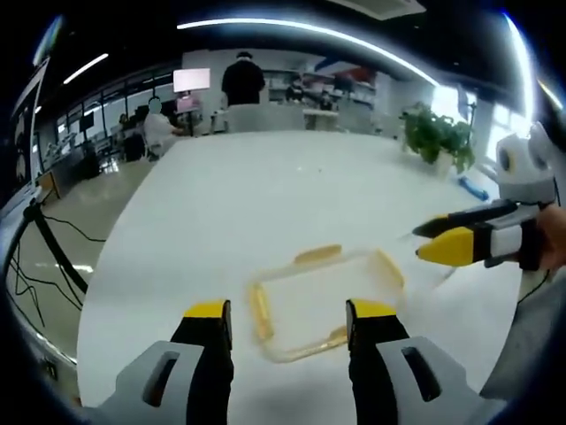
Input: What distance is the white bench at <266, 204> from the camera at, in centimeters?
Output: 34.7 cm
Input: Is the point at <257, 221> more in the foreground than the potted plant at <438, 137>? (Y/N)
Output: Y
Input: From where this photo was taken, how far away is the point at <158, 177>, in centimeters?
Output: 45.2 cm
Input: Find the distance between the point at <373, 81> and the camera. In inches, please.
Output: 152.5 in
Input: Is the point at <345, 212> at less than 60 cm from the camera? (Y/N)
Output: Y
